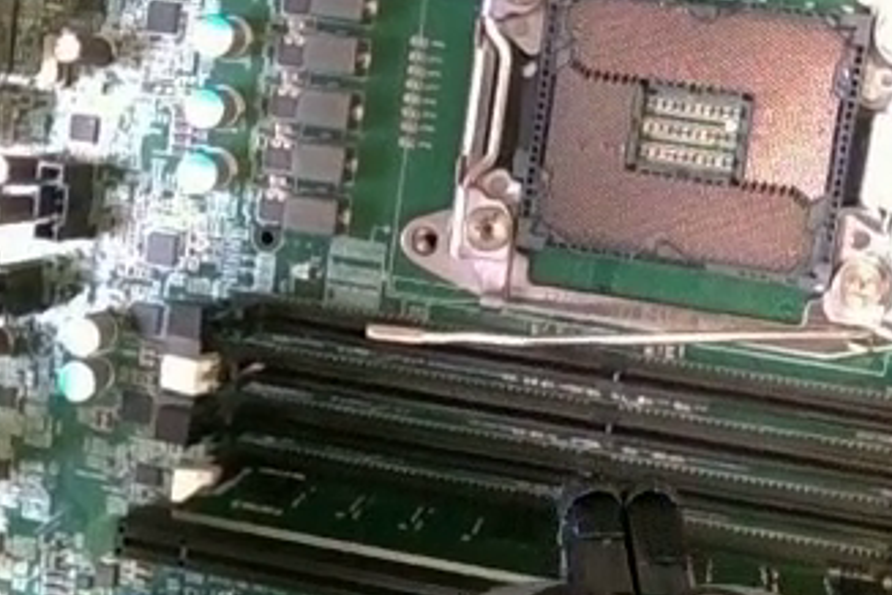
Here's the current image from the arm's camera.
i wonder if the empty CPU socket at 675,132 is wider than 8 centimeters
No
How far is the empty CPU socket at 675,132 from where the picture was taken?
Somewhere near 20.1 centimeters.
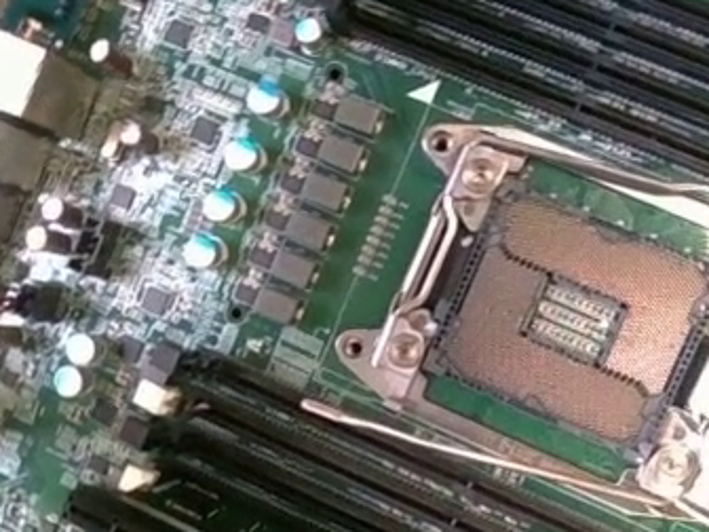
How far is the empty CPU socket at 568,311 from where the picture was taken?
Somewhere near 20.3 centimeters.
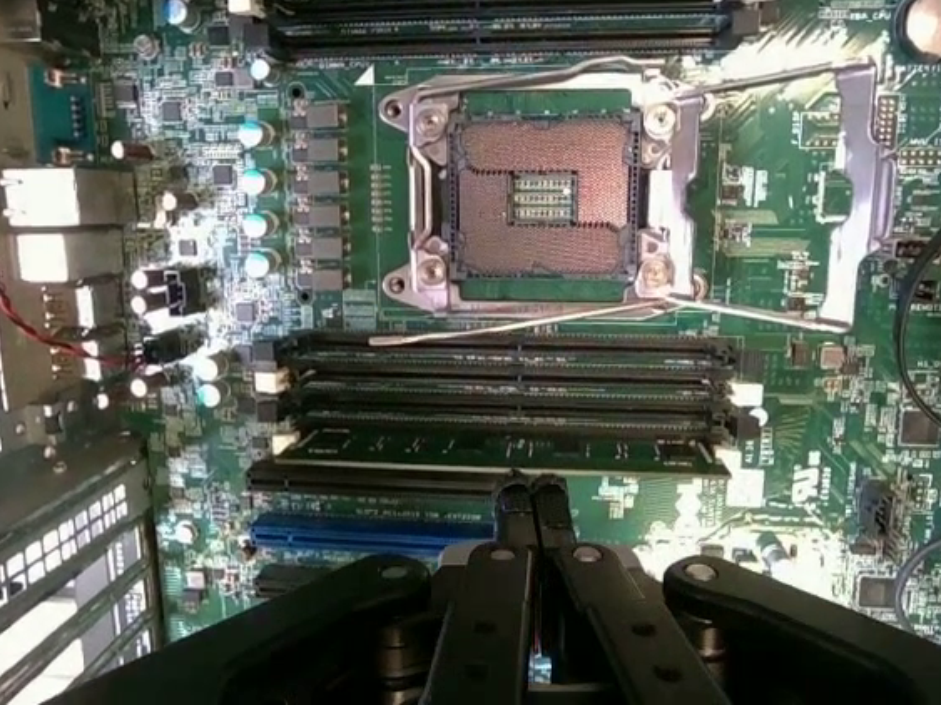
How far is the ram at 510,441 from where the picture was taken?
Somewhere near 21.7 centimeters.
